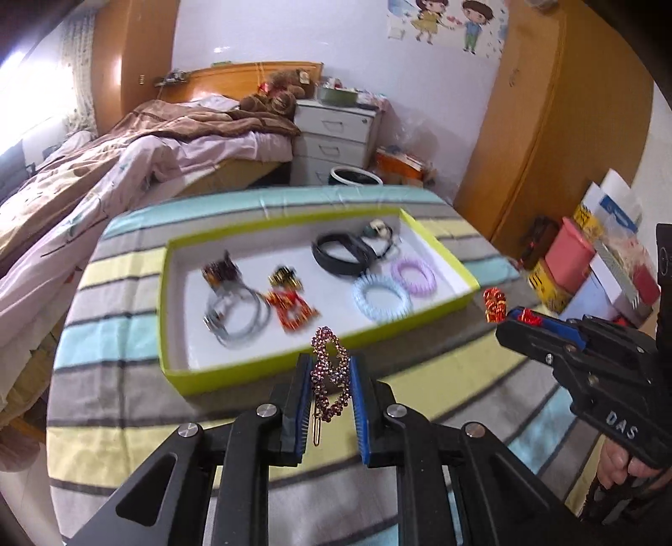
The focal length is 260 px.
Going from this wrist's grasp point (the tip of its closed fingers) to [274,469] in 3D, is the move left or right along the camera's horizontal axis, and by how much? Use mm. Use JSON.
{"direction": "left", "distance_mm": 36}

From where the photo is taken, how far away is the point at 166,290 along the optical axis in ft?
0.606

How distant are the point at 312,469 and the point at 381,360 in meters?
0.099

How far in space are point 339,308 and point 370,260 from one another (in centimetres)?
6.1

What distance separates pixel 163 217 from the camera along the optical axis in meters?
0.288

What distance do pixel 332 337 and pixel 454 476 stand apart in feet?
0.285

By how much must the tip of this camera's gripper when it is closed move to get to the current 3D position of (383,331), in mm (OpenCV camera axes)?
(38, -6, 62)

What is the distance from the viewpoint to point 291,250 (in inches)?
10.65

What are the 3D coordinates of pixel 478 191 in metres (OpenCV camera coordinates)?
(0.747, -0.527, 1.107)

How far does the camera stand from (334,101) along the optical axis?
0.988 meters

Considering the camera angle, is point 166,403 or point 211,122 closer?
point 166,403

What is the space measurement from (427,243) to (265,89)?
155.9cm

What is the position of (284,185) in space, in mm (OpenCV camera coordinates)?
(-275, -616, 1359)

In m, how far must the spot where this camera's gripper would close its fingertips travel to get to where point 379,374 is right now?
0.074

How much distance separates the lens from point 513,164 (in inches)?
28.43

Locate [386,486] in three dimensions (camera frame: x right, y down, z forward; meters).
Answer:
(0.034, 0.124, 0.130)

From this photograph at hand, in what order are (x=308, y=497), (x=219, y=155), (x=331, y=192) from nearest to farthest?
(x=308, y=497)
(x=331, y=192)
(x=219, y=155)

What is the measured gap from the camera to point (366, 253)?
0.261 metres

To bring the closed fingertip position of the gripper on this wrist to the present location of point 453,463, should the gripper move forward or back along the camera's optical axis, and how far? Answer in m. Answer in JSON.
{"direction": "back", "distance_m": 0.068}

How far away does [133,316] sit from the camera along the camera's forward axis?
181 mm

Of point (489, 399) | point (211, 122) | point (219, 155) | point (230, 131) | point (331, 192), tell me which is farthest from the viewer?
point (211, 122)

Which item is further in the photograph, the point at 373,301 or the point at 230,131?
the point at 230,131

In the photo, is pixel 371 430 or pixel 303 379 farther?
pixel 303 379

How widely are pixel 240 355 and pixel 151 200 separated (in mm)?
659

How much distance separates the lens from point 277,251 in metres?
0.267

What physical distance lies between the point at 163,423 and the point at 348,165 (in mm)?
1314

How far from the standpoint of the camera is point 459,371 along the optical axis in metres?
0.199
